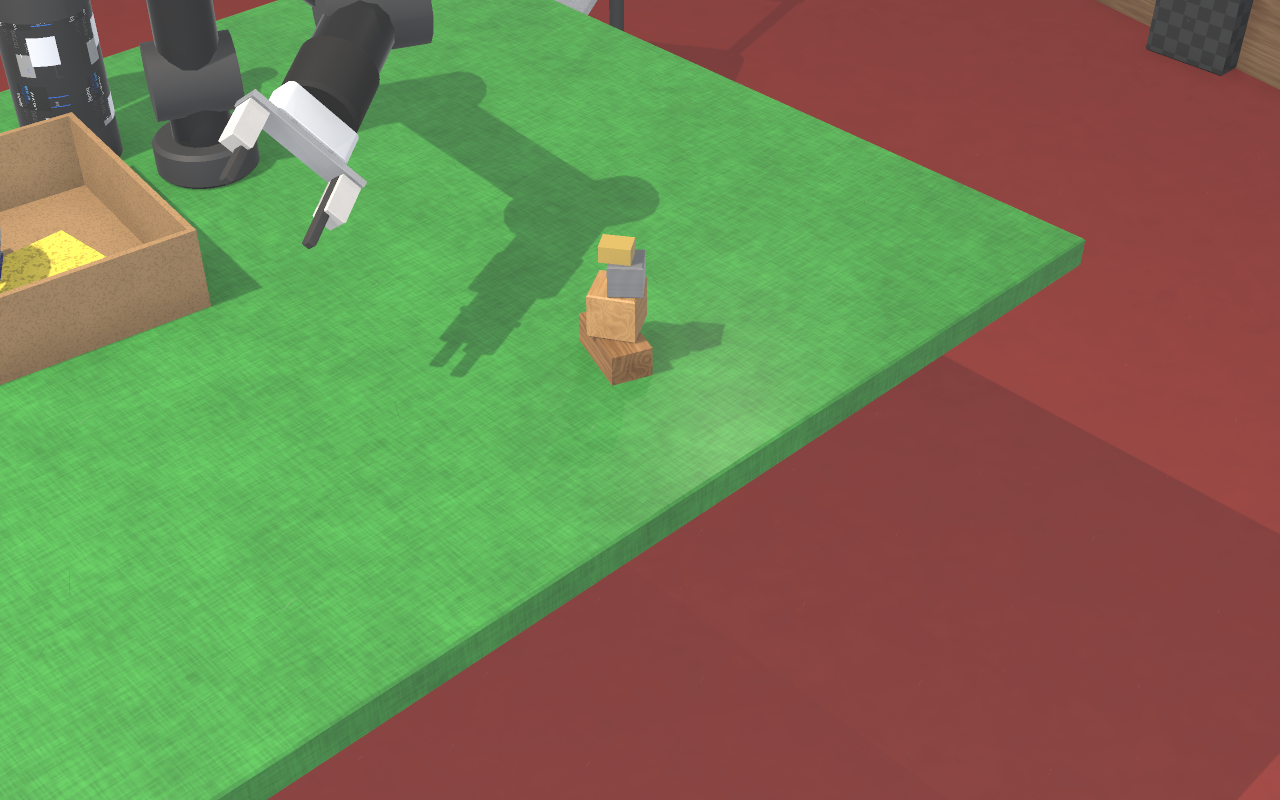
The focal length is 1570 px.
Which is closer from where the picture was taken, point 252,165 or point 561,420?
point 561,420

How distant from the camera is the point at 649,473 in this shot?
45.42 inches

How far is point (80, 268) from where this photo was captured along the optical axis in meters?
1.232

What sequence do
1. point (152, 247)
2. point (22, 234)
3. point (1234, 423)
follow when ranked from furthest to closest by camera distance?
point (1234, 423) > point (22, 234) > point (152, 247)

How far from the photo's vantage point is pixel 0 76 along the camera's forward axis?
3439 mm

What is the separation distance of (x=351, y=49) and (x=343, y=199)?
11.3 cm

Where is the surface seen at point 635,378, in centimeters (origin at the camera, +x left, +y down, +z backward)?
(0.4, -1.7, -124.4)

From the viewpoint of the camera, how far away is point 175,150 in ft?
4.808

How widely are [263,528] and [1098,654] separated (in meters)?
1.345

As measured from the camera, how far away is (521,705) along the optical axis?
79.49 inches

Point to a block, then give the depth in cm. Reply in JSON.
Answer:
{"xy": [614, 312], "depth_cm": 122.4}

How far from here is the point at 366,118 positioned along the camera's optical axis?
62.67 inches

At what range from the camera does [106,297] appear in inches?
49.47

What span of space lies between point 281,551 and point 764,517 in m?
1.296

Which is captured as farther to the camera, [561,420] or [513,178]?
[513,178]

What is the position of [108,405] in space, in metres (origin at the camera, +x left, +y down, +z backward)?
(0.412, 0.004, -1.215)

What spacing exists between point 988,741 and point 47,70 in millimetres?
1338

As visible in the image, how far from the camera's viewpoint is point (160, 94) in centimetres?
141.7
